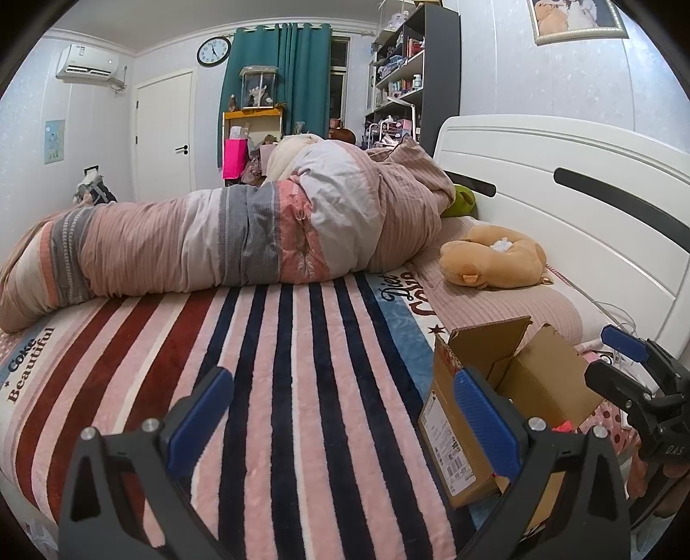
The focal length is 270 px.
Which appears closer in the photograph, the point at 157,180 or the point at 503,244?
the point at 503,244

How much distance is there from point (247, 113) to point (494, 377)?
113.41 inches

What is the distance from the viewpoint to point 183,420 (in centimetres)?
6.8

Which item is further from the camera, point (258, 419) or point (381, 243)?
point (381, 243)

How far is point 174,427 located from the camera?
6.4 centimetres

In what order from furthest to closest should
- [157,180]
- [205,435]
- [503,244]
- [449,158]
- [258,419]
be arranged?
[157,180] → [449,158] → [503,244] → [258,419] → [205,435]

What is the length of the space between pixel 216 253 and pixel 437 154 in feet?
4.35

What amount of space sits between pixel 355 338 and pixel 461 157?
1.10m

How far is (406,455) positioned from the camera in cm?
30.1

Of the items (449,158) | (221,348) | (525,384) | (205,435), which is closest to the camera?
(205,435)

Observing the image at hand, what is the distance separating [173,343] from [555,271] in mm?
1016

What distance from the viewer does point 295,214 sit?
1.997 ft

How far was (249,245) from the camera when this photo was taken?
1.923 ft

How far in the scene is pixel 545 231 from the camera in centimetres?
65.7

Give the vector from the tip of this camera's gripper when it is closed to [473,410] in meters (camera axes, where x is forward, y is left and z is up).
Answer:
(-0.041, -0.052, -0.013)

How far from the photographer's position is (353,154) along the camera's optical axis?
599 mm

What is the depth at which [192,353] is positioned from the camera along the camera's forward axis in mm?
435

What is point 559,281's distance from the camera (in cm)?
53.9

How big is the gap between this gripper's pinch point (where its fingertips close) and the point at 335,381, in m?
0.31

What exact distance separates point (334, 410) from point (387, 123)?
7.393 ft

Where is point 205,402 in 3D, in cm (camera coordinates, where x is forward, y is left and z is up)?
(8.2, 5.2, -4.1)

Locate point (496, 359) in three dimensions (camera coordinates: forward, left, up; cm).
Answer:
(30.8, -20.4, -9.2)

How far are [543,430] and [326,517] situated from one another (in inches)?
11.03

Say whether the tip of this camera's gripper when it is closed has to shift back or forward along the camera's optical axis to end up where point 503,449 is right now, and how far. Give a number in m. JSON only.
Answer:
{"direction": "back", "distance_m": 0.066}

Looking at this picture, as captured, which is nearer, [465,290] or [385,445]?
[385,445]

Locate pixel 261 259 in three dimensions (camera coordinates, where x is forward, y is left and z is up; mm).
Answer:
(610, 198, 76)

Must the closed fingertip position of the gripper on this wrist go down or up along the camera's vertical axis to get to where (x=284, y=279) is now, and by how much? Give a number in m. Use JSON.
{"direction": "up", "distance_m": 0.065}
